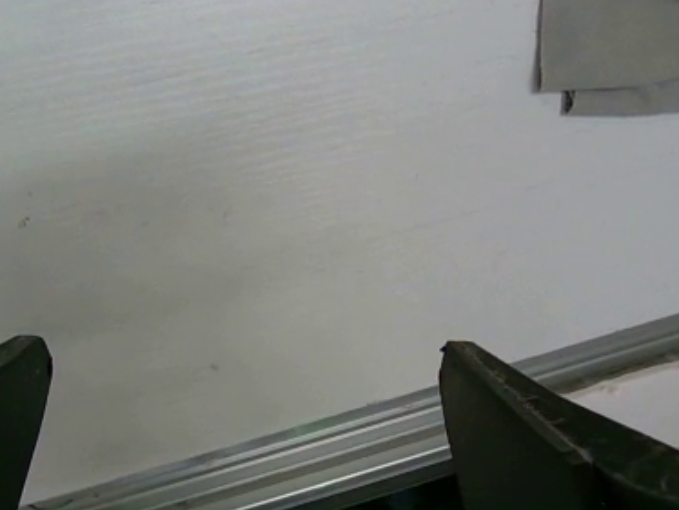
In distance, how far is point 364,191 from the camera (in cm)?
30.8

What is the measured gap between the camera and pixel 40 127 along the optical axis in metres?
0.254

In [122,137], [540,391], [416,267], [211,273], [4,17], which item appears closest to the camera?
[540,391]

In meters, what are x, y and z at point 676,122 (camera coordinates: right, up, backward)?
(0.155, 0.061, -0.348)

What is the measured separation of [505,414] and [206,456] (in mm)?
254

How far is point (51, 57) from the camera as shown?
0.807 ft

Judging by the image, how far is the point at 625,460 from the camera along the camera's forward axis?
0.282ft

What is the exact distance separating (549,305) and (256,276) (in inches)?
6.04

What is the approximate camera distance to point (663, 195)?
0.363 meters

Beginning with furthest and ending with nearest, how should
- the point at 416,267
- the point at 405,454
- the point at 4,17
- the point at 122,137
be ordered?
1. the point at 405,454
2. the point at 416,267
3. the point at 122,137
4. the point at 4,17

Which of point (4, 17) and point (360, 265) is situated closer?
point (4, 17)

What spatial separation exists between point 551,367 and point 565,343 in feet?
0.049

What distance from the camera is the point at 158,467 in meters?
0.330

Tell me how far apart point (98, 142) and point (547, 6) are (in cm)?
18.9

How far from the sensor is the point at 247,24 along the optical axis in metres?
0.265

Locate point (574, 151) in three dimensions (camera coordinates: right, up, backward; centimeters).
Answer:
(10.5, 4.7, -33.6)

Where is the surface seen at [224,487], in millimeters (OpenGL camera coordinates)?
(-58, -116, -348)

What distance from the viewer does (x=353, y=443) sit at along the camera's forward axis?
14.31 inches

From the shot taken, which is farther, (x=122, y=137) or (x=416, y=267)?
(x=416, y=267)

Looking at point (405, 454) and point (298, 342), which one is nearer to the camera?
point (298, 342)

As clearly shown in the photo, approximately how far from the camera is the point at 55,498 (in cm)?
31.7

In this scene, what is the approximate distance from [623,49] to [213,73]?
17.6 centimetres

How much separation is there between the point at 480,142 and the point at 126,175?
152 mm
